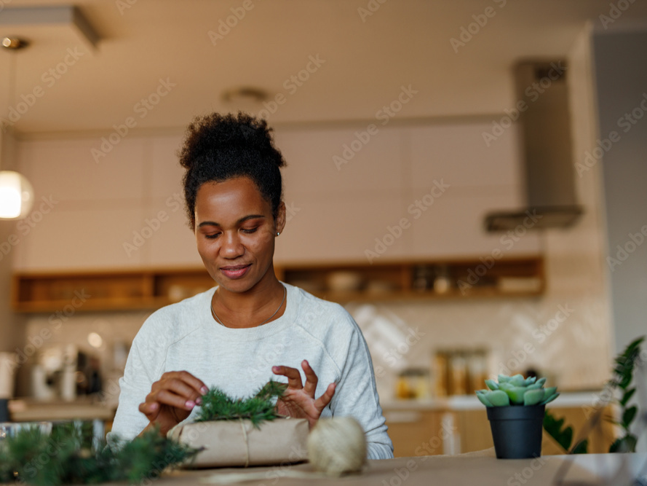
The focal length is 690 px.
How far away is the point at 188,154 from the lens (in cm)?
151

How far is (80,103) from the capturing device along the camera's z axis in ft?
14.4

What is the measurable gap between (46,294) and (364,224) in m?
2.36

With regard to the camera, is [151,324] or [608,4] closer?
[151,324]

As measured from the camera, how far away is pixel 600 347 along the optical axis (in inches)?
135

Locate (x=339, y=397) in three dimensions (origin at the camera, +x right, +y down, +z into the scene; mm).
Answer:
(32, 310, 1382)

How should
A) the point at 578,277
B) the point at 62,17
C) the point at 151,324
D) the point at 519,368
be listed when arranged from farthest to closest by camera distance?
the point at 519,368
the point at 578,277
the point at 62,17
the point at 151,324

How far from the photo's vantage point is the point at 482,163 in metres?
4.75

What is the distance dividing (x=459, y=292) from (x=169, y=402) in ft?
12.4

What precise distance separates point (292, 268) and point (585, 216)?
2.00 m

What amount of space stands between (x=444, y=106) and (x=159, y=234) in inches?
84.3

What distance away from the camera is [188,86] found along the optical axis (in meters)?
4.15

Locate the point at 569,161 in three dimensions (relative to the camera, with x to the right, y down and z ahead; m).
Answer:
(1.35, -0.45, 3.76)

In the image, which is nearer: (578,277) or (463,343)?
(578,277)

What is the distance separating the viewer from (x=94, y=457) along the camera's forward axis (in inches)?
33.0

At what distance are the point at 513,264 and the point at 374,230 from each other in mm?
1042

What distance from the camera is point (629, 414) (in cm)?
204

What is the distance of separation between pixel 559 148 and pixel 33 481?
138 inches

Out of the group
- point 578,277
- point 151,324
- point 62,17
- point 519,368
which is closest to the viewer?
point 151,324

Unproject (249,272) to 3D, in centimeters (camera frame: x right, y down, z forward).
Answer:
(-15, 6, 137)

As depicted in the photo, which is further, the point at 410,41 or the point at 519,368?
the point at 519,368

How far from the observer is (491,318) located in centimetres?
484

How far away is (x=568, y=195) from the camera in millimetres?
3738
